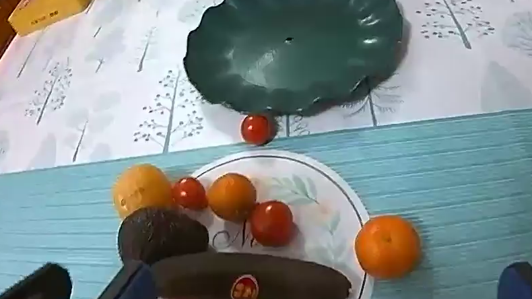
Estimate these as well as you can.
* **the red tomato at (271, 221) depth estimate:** 30 centimetres
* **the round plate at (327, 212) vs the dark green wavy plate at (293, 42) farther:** The dark green wavy plate
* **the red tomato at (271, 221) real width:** 3 centimetres
